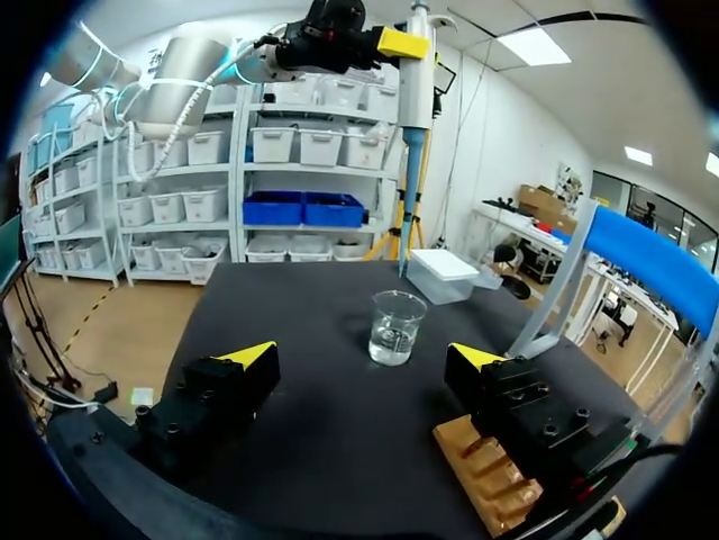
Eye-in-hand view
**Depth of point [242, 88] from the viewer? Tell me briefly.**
Looks like 1.091m.

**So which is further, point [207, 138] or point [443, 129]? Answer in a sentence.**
The farther one is point [443, 129].

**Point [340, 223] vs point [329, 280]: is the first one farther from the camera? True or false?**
True

